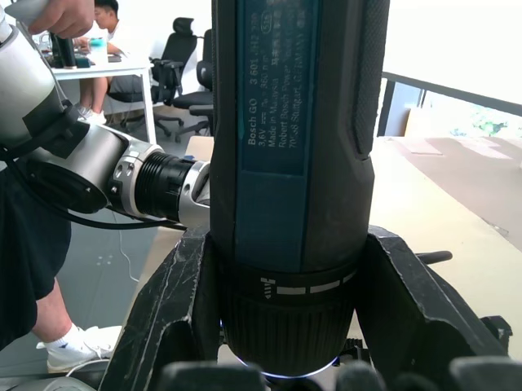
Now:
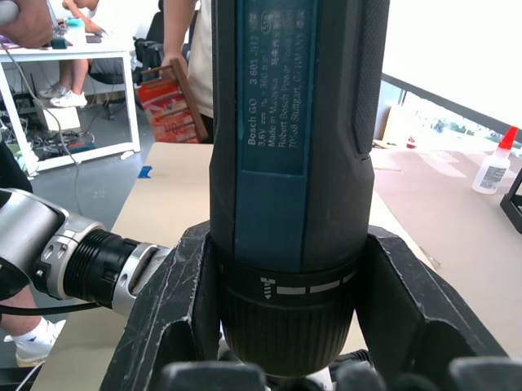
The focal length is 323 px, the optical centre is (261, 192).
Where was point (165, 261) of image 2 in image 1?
on the gripper
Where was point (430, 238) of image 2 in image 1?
[489, 210]
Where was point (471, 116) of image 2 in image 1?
[505, 108]
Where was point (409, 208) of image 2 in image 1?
[459, 185]
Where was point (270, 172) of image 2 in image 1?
moved
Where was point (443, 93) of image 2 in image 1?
[468, 87]
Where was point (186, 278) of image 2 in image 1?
on the gripper
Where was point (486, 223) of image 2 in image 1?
out of view
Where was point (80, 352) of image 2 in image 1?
hidden
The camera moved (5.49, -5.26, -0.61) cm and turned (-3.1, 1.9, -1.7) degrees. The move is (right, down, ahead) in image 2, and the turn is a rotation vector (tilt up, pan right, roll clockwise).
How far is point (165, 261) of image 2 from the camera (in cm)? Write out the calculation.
In image 1: it moves with the camera, so can't triangulate
Depth by eye ≈ 6.7 cm
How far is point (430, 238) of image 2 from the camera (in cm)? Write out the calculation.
In image 1: (489, 210)
Lens distortion: small
Corrected for the turn = (489, 210) rotated by (3.1, -1.9, 1.7) degrees = (473, 199)
Disparity in x = 473 - 430 = 43 px
Pixels from centre = 473 - 261 = 212 px
Depth = (focal length · move right - pixels from centre · move ahead) / disparity = (323 · 5.49 - 212 · (-0.61)) / 43 = (1773.27 - (-129.32)) / 43 = 1902.59 / 43 = 44.2 cm
